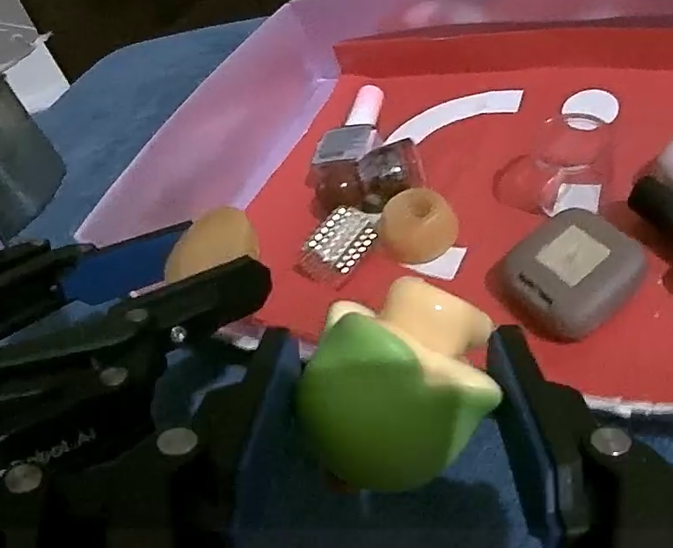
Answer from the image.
Estimate the camera's range to the spot at (91, 121).
Roughly 516 mm
Estimate the depth separation of the spot at (216, 218) relative to the glossy green-and-yellow figurine at (389, 403).
Roughly 89 mm
Camera distance of the spot at (229, 124)?
Roughly 313 mm
How far does the spot at (69, 234) lie from the point of view of this shot?
Roughly 383 mm
For the spot at (506, 151) and the spot at (298, 544), which is farther from the camera?
The spot at (506, 151)
Can you tell how far the spot at (192, 36) is from the camera?
Roughly 566 mm
